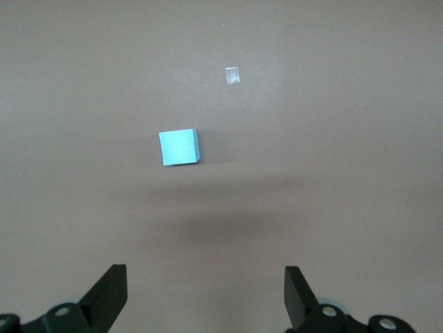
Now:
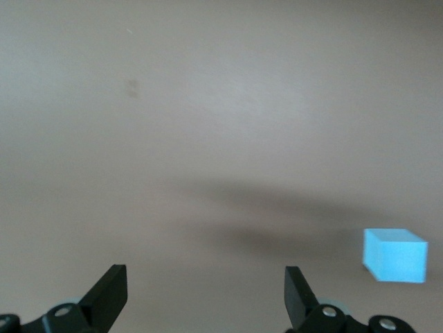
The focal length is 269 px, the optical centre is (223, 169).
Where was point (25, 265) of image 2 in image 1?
[155, 256]
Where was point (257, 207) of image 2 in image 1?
[358, 153]
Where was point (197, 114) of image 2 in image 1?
[296, 84]
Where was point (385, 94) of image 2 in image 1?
out of view
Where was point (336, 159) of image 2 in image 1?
[416, 98]
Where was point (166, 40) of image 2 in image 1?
[260, 26]
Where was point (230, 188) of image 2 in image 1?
[333, 142]
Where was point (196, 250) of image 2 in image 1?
[311, 202]
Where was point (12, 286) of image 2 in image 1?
[144, 279]
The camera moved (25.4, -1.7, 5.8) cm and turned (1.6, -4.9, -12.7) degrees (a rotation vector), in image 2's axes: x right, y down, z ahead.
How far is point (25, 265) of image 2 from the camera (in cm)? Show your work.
In image 1: (155, 256)
Lens distortion: small
Without the rotation = (155, 256) rotated by (-1.6, 4.9, 12.7) degrees = (160, 248)
Shift in x = 160 - 25 = 135 px
Pixels from centre = 160 - 223 = -63 px
Depth = (focal length * move right - pixels from centre * move ahead) / shift = (269 * 25.4 - (-63) * 5.8) / 135 = (6832.6 - (-365.4)) / 135 = 7198 / 135 = 53.3 cm
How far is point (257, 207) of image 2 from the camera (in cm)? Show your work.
In image 1: (358, 153)
Lens distortion: small
Without the rotation = (358, 153) rotated by (-1.6, 4.9, 12.7) degrees = (387, 194)
Shift in x = 387 - 257 = 130 px
Pixels from centre = 387 - 223 = 164 px
Depth = (focal length * move right - pixels from centre * move ahead) / shift = (269 * 25.4 - 164 * 5.8) / 130 = (6832.6 - 951.2) / 130 = 5881.4 / 130 = 45.2 cm
